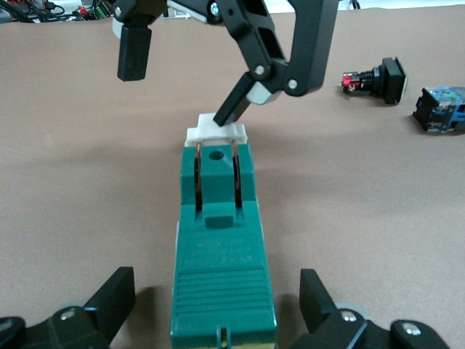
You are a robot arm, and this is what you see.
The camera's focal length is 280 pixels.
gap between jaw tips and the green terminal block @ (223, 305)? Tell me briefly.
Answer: Right now, the green terminal block @ (223, 305) is 48 mm from the gripper tips.
